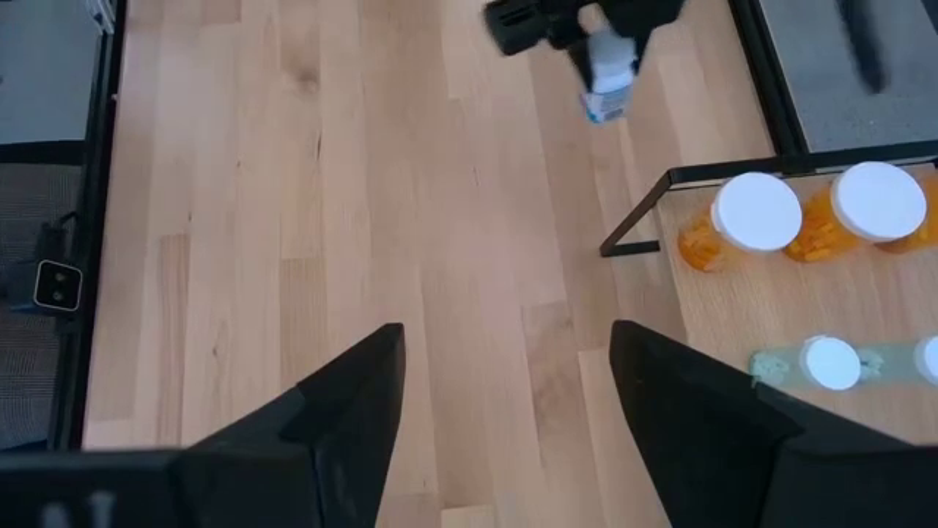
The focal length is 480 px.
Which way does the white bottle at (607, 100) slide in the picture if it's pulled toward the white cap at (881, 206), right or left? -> Right.
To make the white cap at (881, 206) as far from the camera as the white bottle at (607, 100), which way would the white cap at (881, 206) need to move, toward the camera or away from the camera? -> Away from the camera.
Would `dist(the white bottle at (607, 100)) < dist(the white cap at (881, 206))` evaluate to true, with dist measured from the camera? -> No.
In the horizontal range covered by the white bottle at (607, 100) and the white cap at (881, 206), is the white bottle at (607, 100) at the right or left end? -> Left.
